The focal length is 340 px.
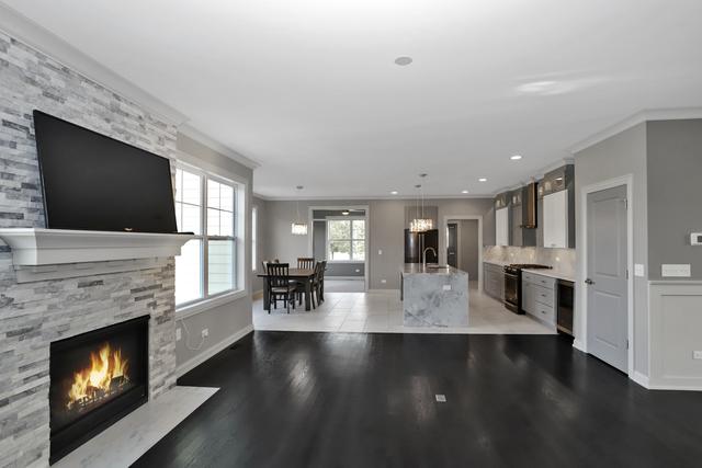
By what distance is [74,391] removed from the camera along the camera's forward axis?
2.39 meters

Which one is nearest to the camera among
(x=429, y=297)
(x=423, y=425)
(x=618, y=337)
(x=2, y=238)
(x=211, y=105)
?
(x=2, y=238)

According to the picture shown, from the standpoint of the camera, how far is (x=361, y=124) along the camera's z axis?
12.1 feet

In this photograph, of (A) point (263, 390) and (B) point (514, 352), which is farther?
(B) point (514, 352)

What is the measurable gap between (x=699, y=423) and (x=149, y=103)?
5.23 metres

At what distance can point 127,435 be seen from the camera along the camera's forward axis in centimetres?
251

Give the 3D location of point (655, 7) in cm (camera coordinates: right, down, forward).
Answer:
(162, -121, 183)

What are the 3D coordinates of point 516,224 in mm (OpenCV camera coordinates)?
(3610, -216, 7531)

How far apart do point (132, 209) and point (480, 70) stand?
9.25ft

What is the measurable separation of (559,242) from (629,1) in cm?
434

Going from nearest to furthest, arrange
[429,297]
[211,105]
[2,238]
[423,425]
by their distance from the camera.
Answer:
[2,238], [423,425], [211,105], [429,297]

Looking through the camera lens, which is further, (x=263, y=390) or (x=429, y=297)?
(x=429, y=297)

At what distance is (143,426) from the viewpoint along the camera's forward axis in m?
2.63

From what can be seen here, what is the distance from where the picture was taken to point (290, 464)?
7.23 feet

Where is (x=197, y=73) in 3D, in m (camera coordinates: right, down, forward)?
(-1.15, -1.20, 2.58)

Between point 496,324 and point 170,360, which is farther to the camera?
point 496,324

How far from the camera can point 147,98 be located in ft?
9.69

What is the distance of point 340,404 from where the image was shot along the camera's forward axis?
300 centimetres

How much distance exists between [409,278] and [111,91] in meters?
4.55

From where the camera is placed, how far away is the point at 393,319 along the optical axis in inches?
245

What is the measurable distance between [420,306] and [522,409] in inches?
110

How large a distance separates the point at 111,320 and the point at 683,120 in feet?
17.7

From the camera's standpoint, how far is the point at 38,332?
82.6 inches
